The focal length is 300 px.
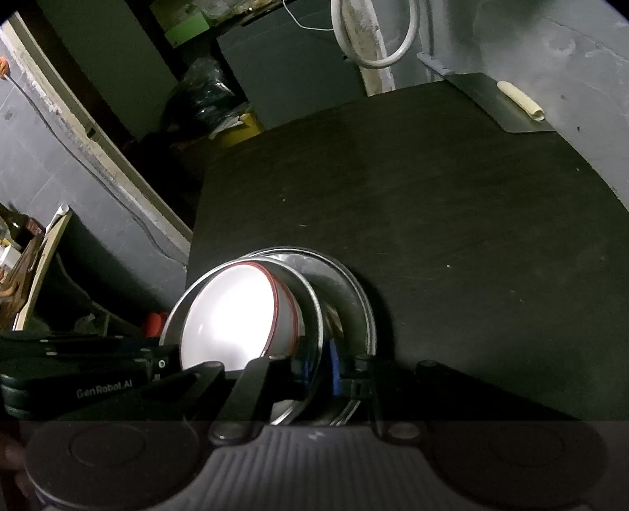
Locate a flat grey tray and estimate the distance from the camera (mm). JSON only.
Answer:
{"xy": [495, 101], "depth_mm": 317}

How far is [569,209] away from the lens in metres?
0.205

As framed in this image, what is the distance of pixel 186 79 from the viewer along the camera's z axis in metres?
1.361

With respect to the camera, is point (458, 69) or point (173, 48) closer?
point (458, 69)

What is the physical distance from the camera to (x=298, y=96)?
3.239ft

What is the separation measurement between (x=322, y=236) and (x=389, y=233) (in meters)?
0.063

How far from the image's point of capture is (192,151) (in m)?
1.521

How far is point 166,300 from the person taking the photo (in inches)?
45.56

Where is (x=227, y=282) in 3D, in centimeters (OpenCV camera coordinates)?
(-5.1, 1.5, 16.8)

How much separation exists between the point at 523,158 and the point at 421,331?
229 millimetres

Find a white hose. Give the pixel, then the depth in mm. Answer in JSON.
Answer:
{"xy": [396, 55], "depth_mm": 492}

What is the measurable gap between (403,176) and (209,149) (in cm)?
151.5

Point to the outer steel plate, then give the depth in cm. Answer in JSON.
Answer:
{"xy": [364, 303], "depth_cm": 18.2}

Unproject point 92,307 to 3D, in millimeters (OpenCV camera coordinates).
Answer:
(-845, 186, 893)

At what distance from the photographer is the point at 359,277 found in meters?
0.244

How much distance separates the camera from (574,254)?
0.183m

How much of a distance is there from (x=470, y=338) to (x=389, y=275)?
0.272ft

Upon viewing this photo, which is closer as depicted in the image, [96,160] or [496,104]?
[496,104]

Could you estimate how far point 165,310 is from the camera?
1.206 meters

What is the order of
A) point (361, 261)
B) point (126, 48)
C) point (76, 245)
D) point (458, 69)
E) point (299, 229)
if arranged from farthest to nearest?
point (126, 48) > point (76, 245) > point (458, 69) > point (299, 229) > point (361, 261)

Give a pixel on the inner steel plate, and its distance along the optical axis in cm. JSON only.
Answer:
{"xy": [313, 315], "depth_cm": 15.4}
